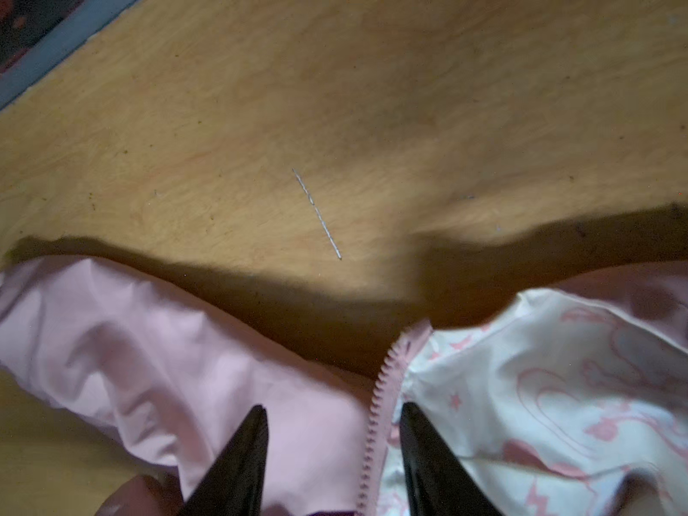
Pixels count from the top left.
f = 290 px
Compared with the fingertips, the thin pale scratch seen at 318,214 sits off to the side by 0.5 centimetres to the left.
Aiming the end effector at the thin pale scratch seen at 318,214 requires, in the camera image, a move up.
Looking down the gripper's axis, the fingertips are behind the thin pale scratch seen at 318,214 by 9.4 centimetres.
